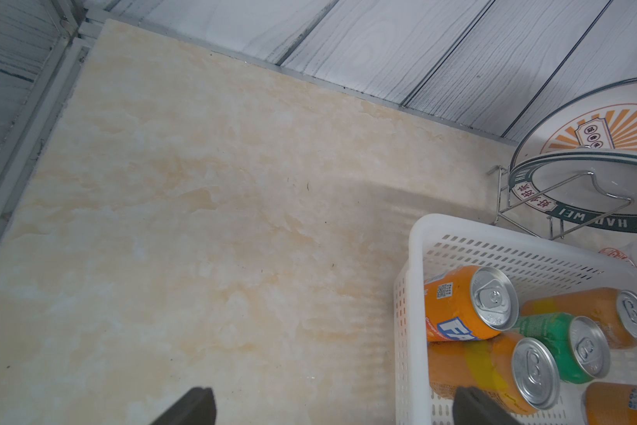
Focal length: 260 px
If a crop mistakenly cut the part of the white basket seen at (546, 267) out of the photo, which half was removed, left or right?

right

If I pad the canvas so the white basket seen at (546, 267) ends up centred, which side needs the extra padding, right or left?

right

